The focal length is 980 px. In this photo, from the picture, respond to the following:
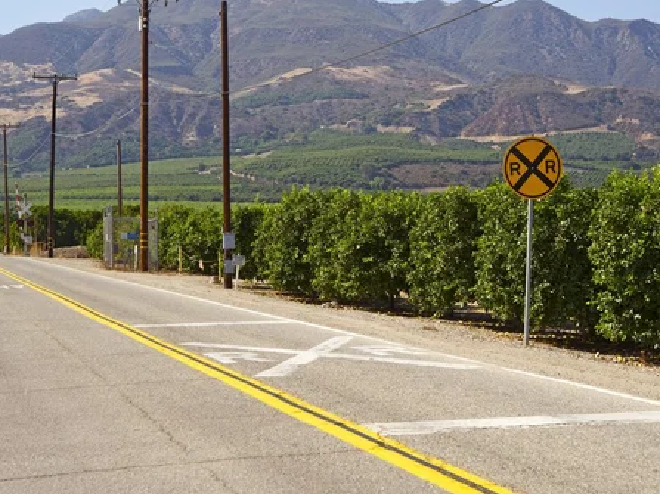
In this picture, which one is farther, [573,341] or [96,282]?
[96,282]

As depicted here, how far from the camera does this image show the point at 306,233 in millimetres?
25542

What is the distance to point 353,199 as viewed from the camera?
2390 centimetres

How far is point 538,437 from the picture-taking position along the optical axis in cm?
773

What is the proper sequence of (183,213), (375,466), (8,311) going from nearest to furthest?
(375,466)
(8,311)
(183,213)

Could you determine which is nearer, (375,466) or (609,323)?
(375,466)

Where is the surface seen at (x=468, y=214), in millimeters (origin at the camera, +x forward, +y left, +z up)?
(18690, -2656, 621)

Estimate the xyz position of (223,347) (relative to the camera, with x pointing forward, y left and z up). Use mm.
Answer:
(13542, 1460, -1379)

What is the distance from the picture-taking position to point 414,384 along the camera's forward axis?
10308mm

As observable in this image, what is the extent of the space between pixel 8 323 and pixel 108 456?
35.9 ft

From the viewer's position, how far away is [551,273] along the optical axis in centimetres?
1557

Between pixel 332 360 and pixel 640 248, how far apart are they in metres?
4.69

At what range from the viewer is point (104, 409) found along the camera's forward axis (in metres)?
9.33

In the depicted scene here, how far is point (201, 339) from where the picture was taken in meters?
14.4

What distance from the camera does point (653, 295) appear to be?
13.3 metres

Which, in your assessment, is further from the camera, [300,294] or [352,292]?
[300,294]

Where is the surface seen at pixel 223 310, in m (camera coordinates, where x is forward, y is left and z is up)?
(19.38, 2.09, -1.25)

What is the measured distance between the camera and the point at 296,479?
666cm

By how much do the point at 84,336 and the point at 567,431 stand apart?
920 cm

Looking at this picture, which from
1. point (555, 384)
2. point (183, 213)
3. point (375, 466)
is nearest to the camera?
point (375, 466)

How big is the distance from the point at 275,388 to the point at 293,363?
1767 mm

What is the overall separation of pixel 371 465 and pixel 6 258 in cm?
5895

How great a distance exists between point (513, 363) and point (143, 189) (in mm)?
31101
